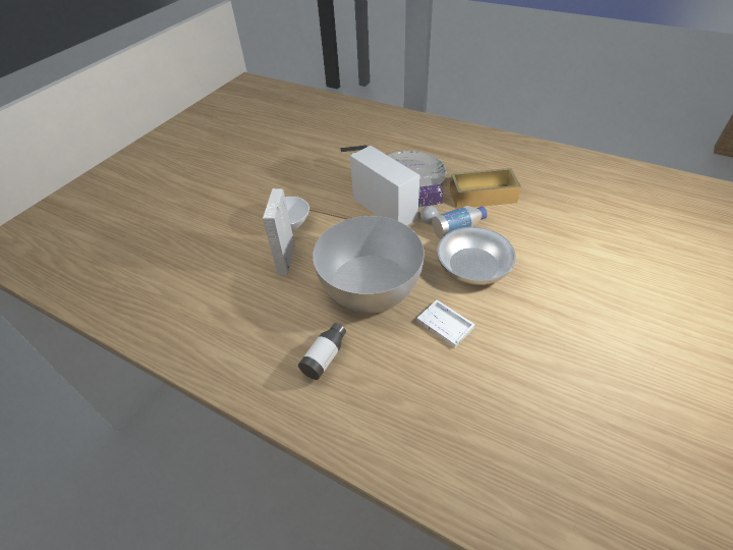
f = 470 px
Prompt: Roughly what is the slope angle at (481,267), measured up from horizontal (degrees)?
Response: approximately 0 deg

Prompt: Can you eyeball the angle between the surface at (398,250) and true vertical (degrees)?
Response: approximately 24 deg

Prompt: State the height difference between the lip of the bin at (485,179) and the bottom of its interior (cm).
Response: approximately 4.3 cm

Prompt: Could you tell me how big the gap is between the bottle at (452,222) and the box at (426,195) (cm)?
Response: approximately 7.2 cm

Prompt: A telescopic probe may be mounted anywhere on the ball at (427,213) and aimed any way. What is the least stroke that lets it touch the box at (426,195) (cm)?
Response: approximately 3.6 cm

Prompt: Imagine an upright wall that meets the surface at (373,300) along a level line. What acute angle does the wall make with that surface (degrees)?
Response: approximately 8 deg

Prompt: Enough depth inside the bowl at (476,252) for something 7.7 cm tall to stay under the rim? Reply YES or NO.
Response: NO

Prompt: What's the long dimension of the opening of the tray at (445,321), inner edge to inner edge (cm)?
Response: approximately 8.6 cm

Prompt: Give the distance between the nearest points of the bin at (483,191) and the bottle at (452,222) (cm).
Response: approximately 3.9 cm

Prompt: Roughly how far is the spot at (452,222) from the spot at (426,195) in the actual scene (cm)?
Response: approximately 12.8 cm

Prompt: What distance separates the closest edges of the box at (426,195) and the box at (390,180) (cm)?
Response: approximately 3.0 cm

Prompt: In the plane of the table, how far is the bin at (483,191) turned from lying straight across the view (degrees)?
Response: approximately 6 deg

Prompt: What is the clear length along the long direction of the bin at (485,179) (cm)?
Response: approximately 14.0 cm

